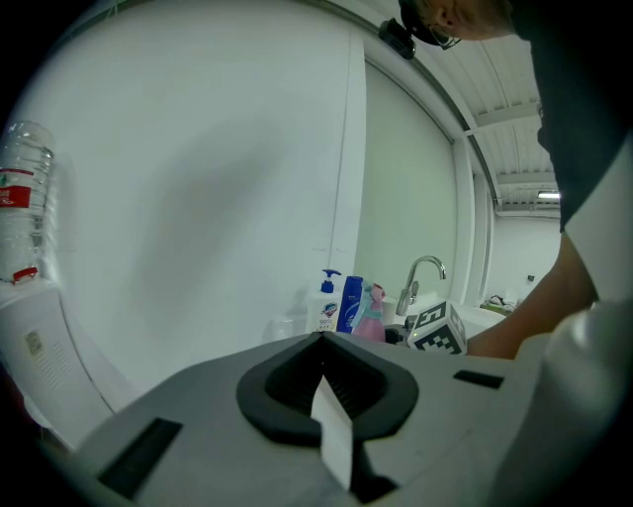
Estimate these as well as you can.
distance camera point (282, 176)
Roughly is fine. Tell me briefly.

Its depth is about 14 in.

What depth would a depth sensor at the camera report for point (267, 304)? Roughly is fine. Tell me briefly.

I'd estimate 14 in.

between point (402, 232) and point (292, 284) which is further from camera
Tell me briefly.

Point (402, 232) lies farther out.

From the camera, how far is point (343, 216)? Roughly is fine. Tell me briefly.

Roughly 17 in from the viewpoint.

